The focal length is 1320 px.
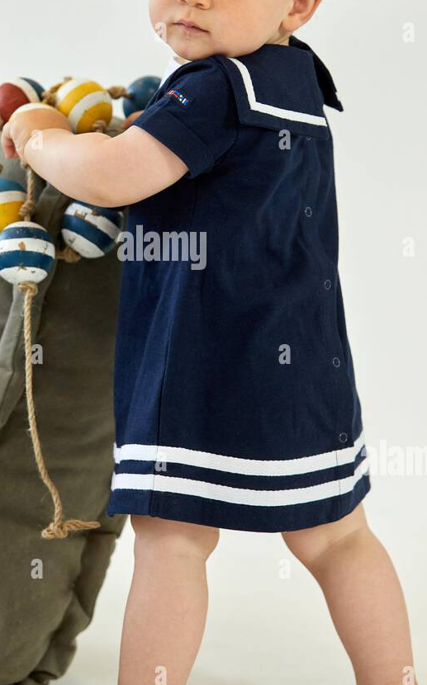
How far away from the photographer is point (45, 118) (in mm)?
1493

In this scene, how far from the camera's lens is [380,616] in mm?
1516

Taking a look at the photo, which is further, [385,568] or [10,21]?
[10,21]

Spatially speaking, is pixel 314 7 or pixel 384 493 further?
pixel 384 493

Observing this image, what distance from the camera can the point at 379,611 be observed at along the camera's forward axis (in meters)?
1.52

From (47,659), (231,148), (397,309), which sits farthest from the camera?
(397,309)

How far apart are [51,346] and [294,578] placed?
0.76 metres

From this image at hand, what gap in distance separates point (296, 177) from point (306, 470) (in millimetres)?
320

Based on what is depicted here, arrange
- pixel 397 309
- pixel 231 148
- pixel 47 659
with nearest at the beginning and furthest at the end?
pixel 231 148 < pixel 47 659 < pixel 397 309

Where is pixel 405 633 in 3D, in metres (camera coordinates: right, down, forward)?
(0.22, 0.33, 1.53)

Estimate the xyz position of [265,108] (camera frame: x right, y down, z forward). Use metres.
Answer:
(0.06, -0.25, 1.40)

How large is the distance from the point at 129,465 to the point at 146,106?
0.44 metres

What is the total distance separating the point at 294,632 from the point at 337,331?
57cm

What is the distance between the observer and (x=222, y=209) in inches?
55.2

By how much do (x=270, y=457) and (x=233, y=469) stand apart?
1.6 inches

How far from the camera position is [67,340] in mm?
1568

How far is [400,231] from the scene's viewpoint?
2391 mm

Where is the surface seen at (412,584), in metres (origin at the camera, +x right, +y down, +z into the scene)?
(0.31, 0.37, 2.08)

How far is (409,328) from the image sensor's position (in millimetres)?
2425

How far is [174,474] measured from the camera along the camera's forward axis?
139 centimetres

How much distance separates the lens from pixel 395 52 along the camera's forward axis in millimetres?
2350

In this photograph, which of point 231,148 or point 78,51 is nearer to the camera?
point 231,148

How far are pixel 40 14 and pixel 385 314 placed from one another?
0.90 m
